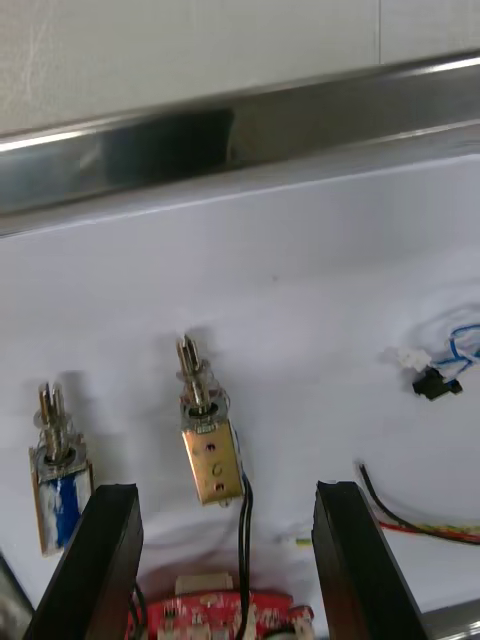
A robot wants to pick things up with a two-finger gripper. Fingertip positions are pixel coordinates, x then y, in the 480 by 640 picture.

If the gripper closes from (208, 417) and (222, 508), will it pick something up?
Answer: No

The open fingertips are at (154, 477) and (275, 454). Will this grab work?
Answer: Yes

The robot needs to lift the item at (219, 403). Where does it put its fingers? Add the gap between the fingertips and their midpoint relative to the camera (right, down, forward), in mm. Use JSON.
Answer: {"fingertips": [[146, 428], [267, 406]], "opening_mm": 37, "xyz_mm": [-7, 32, 118]}

